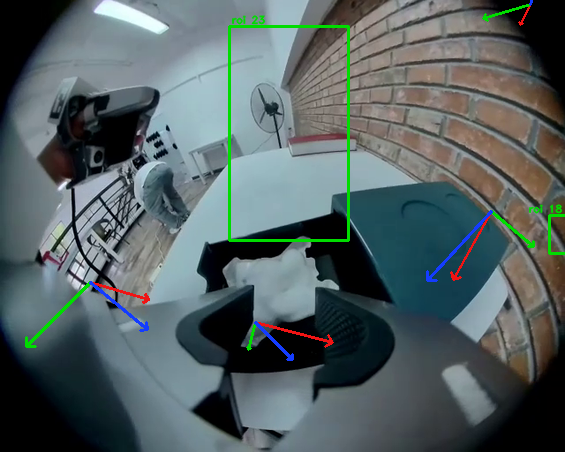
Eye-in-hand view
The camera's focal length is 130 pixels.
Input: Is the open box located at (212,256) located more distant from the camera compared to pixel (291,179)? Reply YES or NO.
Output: NO.
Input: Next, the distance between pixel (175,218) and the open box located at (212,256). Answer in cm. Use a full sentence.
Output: Going straight from pixel (175,218) to the open box located at (212,256) covers 176.4 centimeters.
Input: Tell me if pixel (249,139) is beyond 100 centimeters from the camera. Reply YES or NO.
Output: YES.
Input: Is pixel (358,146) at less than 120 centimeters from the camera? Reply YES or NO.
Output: YES.
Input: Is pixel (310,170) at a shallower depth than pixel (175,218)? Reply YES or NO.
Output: YES.
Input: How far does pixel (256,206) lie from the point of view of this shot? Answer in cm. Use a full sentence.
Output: By my estimate, pixel (256,206) is 27.5 centimeters from the camera.
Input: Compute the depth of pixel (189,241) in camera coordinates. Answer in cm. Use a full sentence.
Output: Looking through the camera, pixel (189,241) is about 22.7 centimeters away.
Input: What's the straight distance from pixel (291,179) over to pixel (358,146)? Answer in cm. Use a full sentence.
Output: The segment joining pixel (291,179) and pixel (358,146) has a length of 41.2 centimeters.
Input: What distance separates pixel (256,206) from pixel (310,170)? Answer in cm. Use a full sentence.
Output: The straight-line distance between pixel (256,206) and pixel (310,170) is 19.9 centimeters.
